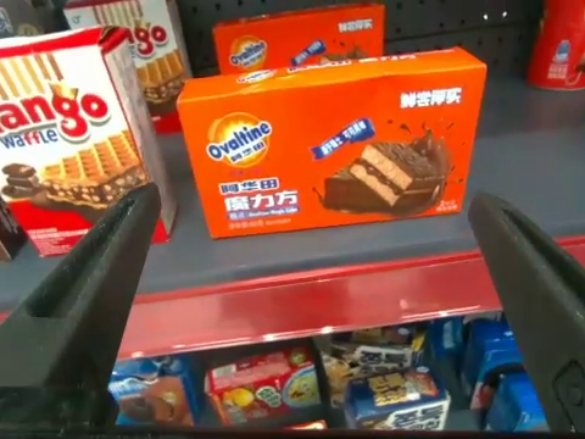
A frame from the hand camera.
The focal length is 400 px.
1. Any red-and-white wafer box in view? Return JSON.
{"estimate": true}
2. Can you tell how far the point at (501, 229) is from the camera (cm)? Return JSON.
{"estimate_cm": 10.8}
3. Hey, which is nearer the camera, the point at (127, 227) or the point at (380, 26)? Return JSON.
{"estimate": "point at (127, 227)"}
